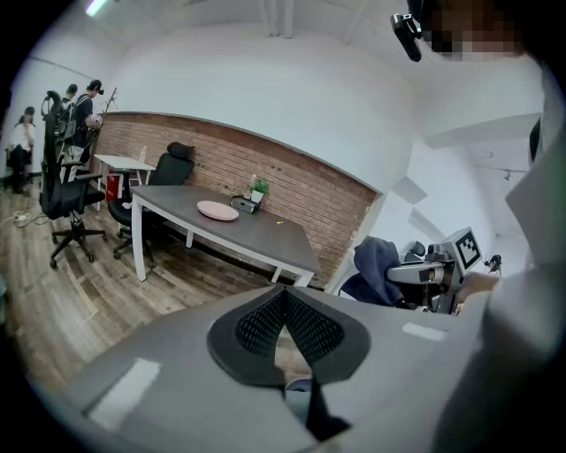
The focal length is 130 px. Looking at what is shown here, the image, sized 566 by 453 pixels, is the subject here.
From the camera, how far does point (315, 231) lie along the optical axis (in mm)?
1433

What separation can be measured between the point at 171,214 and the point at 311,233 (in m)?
1.251

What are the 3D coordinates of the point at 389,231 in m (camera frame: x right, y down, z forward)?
(1.143, 0.100, 1.231)

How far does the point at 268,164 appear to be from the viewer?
1274 millimetres

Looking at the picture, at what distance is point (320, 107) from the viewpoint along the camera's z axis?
0.996 metres

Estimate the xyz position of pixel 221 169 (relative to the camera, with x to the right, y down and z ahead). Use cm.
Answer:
(-66.6, -55.9, 128.2)

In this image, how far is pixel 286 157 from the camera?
1.261 meters

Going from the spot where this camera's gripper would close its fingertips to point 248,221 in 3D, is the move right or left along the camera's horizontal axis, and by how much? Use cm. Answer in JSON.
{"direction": "left", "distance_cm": 25.4}

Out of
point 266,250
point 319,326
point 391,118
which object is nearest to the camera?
point 319,326

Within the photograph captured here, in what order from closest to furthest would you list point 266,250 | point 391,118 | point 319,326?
1. point 319,326
2. point 266,250
3. point 391,118

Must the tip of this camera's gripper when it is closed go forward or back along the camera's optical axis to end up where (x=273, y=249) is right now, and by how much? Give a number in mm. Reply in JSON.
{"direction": "forward", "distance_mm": 536}

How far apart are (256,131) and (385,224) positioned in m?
1.577

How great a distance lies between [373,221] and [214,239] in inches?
55.97

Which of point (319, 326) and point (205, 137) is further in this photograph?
point (205, 137)

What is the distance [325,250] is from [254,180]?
1.084 m

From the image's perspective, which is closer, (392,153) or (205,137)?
(392,153)

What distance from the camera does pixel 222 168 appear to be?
1.279 meters

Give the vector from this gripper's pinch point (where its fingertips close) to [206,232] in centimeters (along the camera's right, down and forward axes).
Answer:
(-37.4, -0.6, 46.4)

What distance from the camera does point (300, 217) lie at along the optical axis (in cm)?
139.8

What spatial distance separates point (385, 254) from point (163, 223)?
7.141ft

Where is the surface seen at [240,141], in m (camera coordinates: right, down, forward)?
(-0.458, -0.838, 1.216)

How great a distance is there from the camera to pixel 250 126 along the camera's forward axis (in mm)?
1057

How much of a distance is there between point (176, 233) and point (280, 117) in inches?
71.04

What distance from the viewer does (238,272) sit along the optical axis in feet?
4.753

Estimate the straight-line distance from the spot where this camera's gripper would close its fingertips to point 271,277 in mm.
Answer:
1594

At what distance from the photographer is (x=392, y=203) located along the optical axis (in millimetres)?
1154
